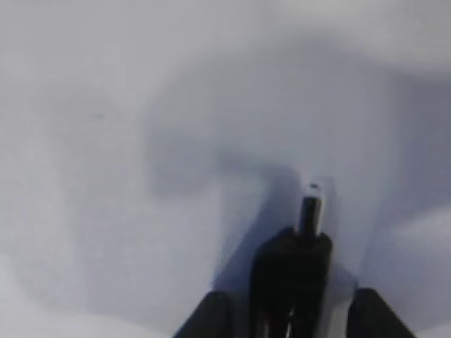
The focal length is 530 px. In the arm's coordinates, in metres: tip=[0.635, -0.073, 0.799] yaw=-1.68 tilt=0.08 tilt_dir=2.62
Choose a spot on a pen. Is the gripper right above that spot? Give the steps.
Pen: pixel (289, 270)
Where the gripper would land: (285, 306)
Error right in the picture ≈ 0.001 m
Error up in the picture ≈ 0.015 m
Picture right, in the arm's axes = (cos(yaw), sin(yaw)) = (cos(-1.68), sin(-1.68)) = (-0.109, -0.994)
Picture up, in the arm's axes = (-sin(yaw), cos(yaw)) = (0.994, -0.109)
Move = error right · picture right + error up · picture up = 0.001 · (-0.109, -0.994) + 0.015 · (0.994, -0.109) = (0.015, -0.003) m
New position = tip + move = (0.635, -0.073) + (0.015, -0.003) = (0.650, -0.076) m
Length of the move = √(0.015² + (-0.003)²) = 0.015 m
Lined up (within 0.02 m)? 0.015 < 0.02, so yes
